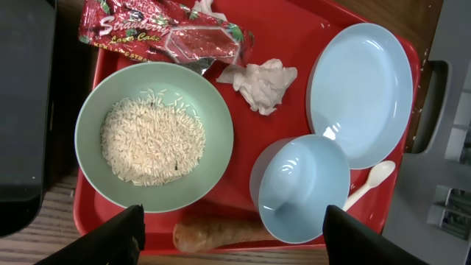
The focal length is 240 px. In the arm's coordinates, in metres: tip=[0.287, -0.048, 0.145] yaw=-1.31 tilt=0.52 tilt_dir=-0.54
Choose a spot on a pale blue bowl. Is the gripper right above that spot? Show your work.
Pale blue bowl: at (299, 176)
Spot straight below the gripper: (179, 154)
Gap right in the image ≈ 0.151 m
Gap up in the image ≈ -0.040 m
Image right, in the arm's axes = (cos(yaw), sin(yaw)) = (cos(-1.31), sin(-1.31)) = (0.258, -0.966)
Image up, in the arm's axes = (-sin(yaw), cos(yaw)) = (0.966, 0.258)
Move = gap right × image right + gap up × image up = 0.151 × (0.258, -0.966) + (-0.040) × (0.966, 0.258) = (0.000, -0.156) m
New position = tip + move = (0.287, -0.048) + (0.000, -0.156) = (0.287, -0.204) m
Length of the move = √(0.000² + (-0.156)²) = 0.156 m
Lined up (within 0.02 m)? 0.156 ≥ 0.02, so no
